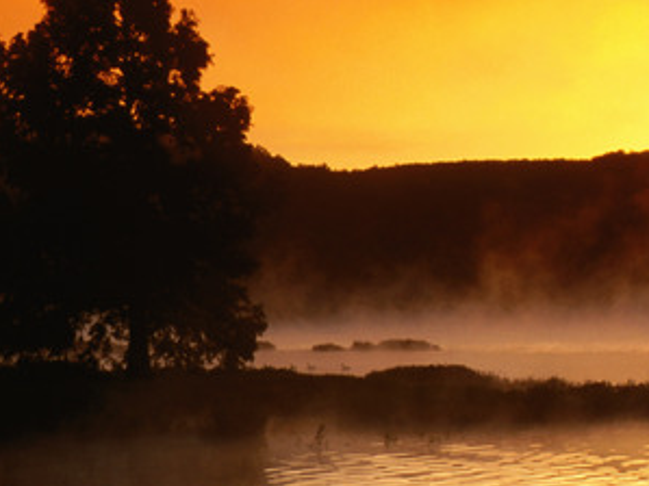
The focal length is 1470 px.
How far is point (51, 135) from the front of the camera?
187 feet

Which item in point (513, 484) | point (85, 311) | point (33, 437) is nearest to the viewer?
point (513, 484)

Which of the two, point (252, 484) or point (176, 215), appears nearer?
point (252, 484)

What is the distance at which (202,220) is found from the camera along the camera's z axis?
56.7 m

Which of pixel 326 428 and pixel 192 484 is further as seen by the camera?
pixel 326 428

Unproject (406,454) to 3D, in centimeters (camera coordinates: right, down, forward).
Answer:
(239, 616, 4287)

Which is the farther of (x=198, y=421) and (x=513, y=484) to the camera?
(x=198, y=421)

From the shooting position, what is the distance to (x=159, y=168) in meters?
56.9

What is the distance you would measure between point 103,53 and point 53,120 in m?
3.27

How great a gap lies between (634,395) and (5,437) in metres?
25.3

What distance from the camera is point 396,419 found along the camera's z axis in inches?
2093

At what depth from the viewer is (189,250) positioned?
5581cm

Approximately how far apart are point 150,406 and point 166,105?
12.7 metres

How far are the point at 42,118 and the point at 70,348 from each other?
901 centimetres

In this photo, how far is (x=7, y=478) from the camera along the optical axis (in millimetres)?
37376

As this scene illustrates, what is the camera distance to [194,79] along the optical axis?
191 feet

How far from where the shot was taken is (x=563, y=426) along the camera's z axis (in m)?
52.7

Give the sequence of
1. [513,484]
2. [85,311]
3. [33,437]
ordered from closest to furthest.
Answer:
[513,484]
[33,437]
[85,311]

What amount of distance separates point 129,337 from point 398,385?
1104 cm

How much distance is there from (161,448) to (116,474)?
658 centimetres

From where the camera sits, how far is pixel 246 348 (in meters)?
56.5

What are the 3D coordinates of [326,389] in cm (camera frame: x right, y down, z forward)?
(8, 572, 5749)

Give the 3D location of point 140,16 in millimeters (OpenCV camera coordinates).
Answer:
(-7196, -8825, 57501)
